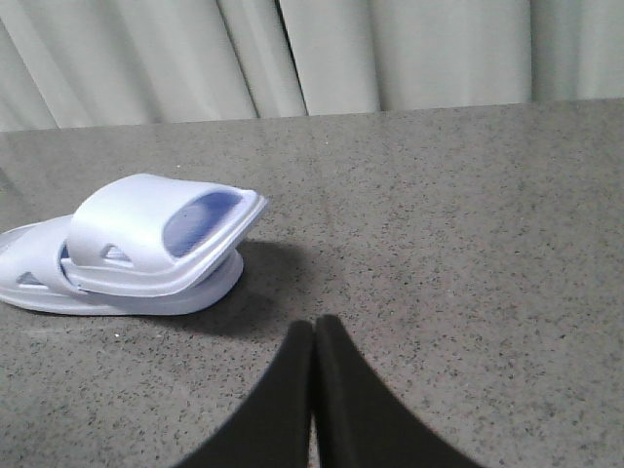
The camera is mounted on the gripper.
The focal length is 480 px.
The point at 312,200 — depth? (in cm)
Around 45.8 centimeters
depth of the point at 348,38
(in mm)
Around 534 millimeters
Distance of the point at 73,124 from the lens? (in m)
Around 0.776 meters
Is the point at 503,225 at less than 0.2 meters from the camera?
No
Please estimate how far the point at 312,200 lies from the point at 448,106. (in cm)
Around 21.7 centimeters
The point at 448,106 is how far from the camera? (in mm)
Around 557 millimeters
